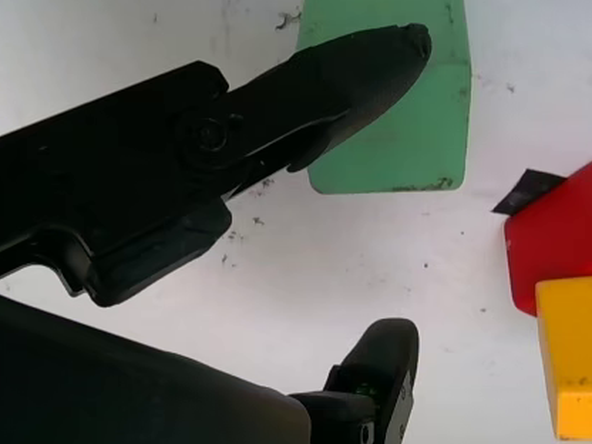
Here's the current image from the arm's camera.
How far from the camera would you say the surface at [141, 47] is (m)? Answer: Approximately 0.205 meters.
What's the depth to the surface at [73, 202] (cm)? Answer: Approximately 7.8 centimeters.
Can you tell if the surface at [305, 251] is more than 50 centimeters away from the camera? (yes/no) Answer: No.
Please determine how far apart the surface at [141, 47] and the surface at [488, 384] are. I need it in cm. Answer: Approximately 32.6 centimeters.
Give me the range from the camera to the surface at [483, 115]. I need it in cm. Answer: Approximately 21.3 centimeters.
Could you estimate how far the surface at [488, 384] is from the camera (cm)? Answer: Approximately 39.7 centimeters.
